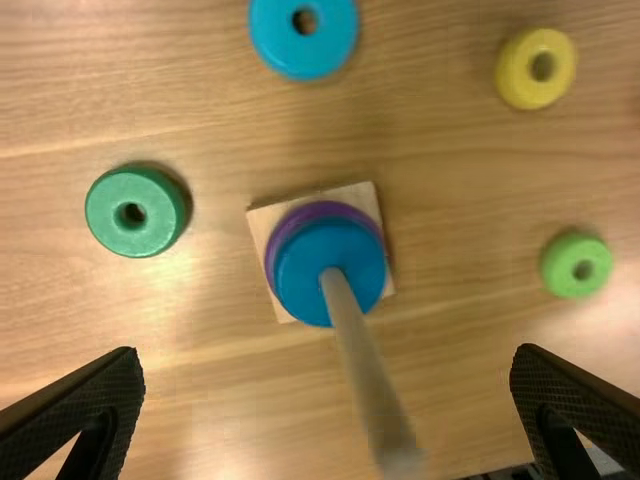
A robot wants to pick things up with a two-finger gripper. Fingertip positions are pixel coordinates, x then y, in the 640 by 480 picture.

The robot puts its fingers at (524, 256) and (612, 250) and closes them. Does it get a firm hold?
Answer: Yes

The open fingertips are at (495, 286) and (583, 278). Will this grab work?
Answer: No

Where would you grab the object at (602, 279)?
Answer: [[542, 301], [594, 221]]

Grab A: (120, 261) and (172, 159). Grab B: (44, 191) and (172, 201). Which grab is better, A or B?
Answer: A

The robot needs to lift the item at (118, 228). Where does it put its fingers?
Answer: [[94, 158], [182, 257]]

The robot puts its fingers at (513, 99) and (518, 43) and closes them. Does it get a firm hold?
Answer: No

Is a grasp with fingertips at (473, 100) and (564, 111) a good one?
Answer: No

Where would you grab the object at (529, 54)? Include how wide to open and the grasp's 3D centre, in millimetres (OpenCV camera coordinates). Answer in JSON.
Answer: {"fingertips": [[526, 13], [526, 125]], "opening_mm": 69, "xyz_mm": [134, -110, 255]}

